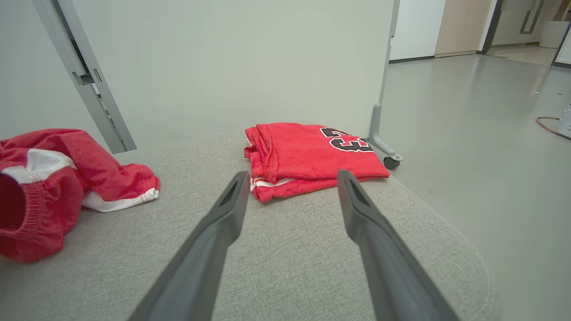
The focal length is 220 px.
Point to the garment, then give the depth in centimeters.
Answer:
(58,178), 22.7 centimeters

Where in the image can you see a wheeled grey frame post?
(378, 111)

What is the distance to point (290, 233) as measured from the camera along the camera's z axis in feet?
0.814

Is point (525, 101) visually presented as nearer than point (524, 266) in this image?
No

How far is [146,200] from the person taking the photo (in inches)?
11.59

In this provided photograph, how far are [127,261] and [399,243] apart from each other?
0.868ft

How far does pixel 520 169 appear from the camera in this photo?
0.960m

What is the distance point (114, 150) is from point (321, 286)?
2.598 ft

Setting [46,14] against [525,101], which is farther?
[525,101]

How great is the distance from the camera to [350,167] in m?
0.325

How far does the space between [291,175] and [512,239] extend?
0.884m

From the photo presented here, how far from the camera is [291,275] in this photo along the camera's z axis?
21.0 cm

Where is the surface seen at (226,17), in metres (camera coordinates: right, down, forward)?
(-0.167, -0.416, 0.635)

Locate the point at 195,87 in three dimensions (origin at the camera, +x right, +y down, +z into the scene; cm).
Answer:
(-28.3, -23.0, 69.8)

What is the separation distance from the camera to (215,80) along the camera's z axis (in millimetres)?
708

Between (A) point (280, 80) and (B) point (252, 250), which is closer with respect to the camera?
(B) point (252, 250)

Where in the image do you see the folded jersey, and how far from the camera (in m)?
(312, 156), 0.339 m

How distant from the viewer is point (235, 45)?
67.8cm

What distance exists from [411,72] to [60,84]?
9.571 ft

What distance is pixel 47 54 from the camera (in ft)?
1.777
